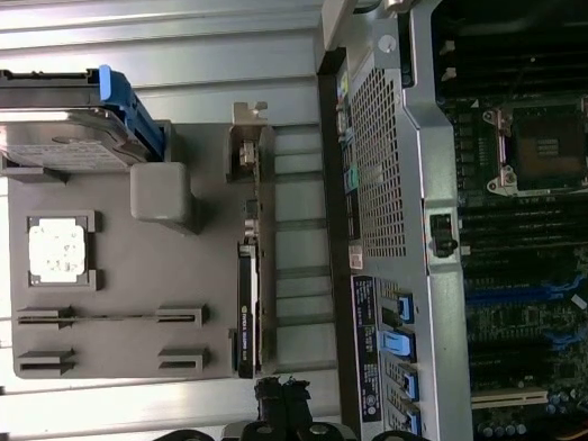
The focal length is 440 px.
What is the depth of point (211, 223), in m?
0.36
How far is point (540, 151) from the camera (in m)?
0.35
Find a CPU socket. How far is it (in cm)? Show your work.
Location: (546, 140)
Endpoints: (543, 102), (548, 193)
Size in pixels = sqrt((548 - 543)^2 + (193 - 102)^2) = 91 px
Physical size: about 7.3 cm
Distance from the camera = focal length * physical size / size in pixels = 440 * 7.3 / 91 = 35.3 cm
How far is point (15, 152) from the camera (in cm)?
27.9
